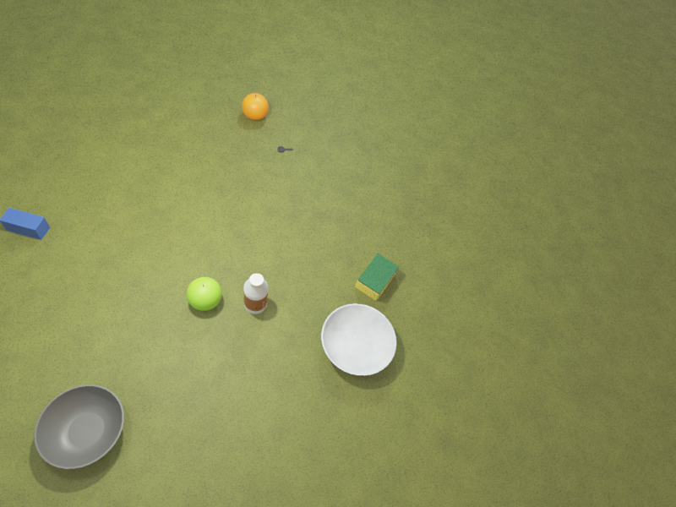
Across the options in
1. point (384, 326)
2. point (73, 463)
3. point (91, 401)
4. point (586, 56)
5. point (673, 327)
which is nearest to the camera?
point (73, 463)

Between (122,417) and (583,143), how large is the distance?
165.3 centimetres

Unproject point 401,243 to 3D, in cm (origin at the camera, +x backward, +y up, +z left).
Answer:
(-130.8, 2.7, -17.5)

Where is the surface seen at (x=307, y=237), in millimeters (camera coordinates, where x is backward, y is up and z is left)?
(-1266, 42, 82)

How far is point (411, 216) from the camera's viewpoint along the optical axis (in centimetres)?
136.6

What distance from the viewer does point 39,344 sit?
1004mm

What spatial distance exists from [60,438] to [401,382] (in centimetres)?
70.4

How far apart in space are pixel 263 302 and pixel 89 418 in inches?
16.27

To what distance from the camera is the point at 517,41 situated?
1979 millimetres

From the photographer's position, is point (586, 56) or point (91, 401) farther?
point (586, 56)

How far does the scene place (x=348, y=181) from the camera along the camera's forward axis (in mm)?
1400

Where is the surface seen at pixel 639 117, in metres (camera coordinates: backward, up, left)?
(-1.826, 0.521, -1.157)

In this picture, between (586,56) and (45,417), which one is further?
(586,56)

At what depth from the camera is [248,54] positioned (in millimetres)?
1641

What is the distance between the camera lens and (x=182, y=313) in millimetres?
1093

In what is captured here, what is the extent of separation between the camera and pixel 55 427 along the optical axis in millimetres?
912

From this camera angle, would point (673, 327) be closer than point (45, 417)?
No

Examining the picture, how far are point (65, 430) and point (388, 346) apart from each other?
2.244 ft

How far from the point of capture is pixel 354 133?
4.974 ft

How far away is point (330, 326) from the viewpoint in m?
1.114

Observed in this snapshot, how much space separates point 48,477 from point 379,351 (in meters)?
0.700

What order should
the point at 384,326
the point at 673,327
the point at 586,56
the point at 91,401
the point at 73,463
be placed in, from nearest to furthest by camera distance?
the point at 73,463
the point at 91,401
the point at 384,326
the point at 673,327
the point at 586,56

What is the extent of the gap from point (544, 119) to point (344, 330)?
3.783 ft
